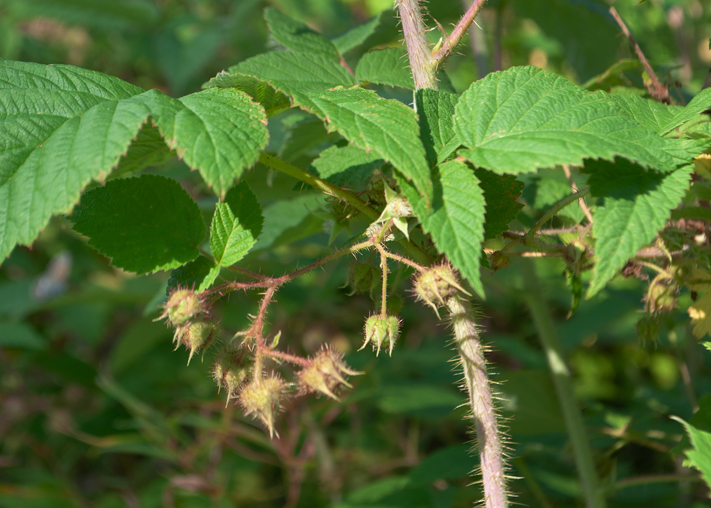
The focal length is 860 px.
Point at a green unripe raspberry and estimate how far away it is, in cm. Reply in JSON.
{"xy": [382, 331], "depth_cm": 22.5}
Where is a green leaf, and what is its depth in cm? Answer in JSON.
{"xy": [550, 127], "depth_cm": 22.3}
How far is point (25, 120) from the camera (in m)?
0.216
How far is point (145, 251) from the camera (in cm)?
24.0
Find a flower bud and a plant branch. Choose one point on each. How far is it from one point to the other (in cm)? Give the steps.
Flower bud: pixel (264, 399), depth ≈ 22.5 cm
Plant branch: pixel (653, 77), depth ≈ 28.8 cm
Offset across the image ≈ 15.6 cm
Depth offset = 28.8 - 22.5 = 6.3 cm
Total distance = √(offset across the image² + depth offset²) = √(15.6² + 6.3²) = 16.8 cm
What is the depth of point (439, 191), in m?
0.216
